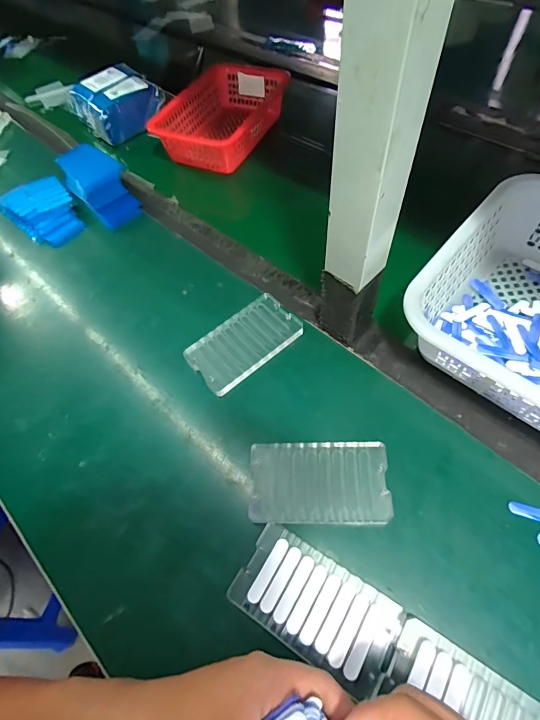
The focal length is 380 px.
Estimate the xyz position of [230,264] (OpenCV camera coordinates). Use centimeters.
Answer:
(-5.2, -12.5, 49.8)

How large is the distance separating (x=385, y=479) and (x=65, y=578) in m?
0.290

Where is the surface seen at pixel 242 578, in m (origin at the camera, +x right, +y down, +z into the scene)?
(-0.022, 0.176, 0.308)

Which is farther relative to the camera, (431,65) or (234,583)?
(234,583)

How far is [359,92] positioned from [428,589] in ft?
1.151

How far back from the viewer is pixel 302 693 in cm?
22.9

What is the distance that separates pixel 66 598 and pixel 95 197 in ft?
1.642

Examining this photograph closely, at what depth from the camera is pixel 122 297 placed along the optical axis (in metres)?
0.474

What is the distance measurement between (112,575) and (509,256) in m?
0.546

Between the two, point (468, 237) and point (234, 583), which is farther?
point (468, 237)

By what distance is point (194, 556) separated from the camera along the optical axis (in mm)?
329

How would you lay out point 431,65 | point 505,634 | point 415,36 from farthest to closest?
point 505,634 → point 431,65 → point 415,36

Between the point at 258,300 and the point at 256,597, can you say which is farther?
the point at 258,300

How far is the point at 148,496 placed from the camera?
1.176ft

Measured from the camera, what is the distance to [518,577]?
0.300m

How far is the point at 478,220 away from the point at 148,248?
39.8 centimetres

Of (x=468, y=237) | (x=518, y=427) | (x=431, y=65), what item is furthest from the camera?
(x=468, y=237)

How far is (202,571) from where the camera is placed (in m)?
0.320

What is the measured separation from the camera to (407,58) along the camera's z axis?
191mm

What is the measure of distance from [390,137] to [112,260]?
402mm

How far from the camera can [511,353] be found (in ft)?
1.267

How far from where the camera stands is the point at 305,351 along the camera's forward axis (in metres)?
0.421

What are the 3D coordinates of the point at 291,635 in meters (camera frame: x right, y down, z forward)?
(0.016, 0.206, 0.285)
